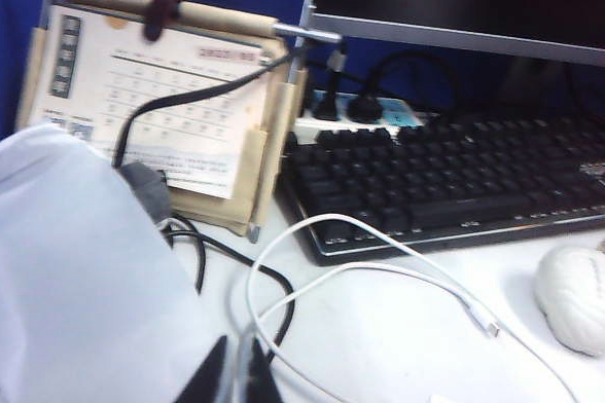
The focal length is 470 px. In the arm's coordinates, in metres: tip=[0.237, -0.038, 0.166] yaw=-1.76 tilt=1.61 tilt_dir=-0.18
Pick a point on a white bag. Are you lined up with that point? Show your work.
White bag: pixel (84, 307)
Spot straight below the gripper: below the picture
Offset right in the picture: about -0.076 m
Offset up in the picture: about 0.098 m
Picture right, in the arm's axes = (cos(yaw), sin(yaw)) = (cos(-1.76), sin(-1.76)) = (-0.188, -0.982)
Picture up, in the arm's axes = (-sin(yaw), cos(yaw)) = (0.982, -0.188)
Move = offset right * picture right + offset up * picture up = -0.076 * (-0.188, -0.982) + 0.098 * (0.982, -0.188) = (0.111, 0.056) m
Target = tip + move = (0.237, -0.038) + (0.111, 0.056) = (0.348, 0.018) m
Length of the move = sqrt(0.111^2 + 0.056^2) = 0.124 m
Lined up (within 0.02 m)? 0.124 >= 0.02, so no
